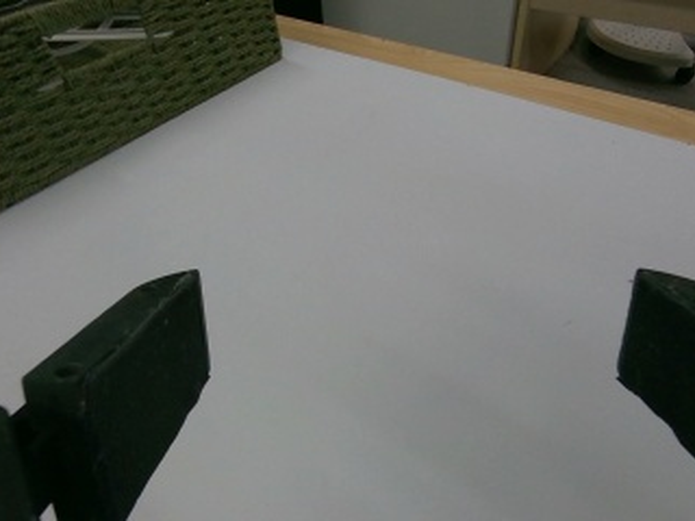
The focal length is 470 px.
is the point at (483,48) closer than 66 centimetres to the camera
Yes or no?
No
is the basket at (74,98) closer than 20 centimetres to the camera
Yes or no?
No
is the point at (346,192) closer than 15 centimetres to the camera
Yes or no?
No
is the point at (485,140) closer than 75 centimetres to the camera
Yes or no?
Yes
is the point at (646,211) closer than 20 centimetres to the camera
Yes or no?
No
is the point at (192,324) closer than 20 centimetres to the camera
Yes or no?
Yes
